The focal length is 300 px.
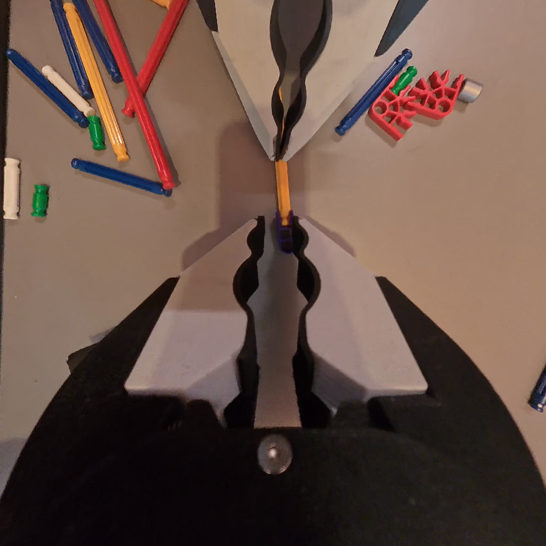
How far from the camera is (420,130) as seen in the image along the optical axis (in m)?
0.15

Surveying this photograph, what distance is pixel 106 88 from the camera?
0.521ft

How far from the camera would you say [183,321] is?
8.0 centimetres

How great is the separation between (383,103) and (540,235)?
113 mm

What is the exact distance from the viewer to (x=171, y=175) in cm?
15.1

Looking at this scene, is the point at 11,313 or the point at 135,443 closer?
the point at 135,443

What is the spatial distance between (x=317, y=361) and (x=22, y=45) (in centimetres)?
22.6

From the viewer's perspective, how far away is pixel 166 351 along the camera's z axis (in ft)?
0.24

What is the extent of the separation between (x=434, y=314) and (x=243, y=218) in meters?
0.12

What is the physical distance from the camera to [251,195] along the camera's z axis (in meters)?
0.16

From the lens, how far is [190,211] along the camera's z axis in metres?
0.17

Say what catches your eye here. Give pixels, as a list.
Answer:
- connector [285,234]

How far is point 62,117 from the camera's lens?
16.1cm

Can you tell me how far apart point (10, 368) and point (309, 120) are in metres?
0.21

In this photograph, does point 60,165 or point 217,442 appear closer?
point 217,442

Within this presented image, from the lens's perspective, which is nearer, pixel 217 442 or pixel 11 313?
pixel 217 442

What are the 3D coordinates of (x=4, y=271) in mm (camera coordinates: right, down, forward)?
(-154, -2, 174)

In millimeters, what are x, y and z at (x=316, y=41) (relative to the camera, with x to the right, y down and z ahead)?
(16, -85, 101)
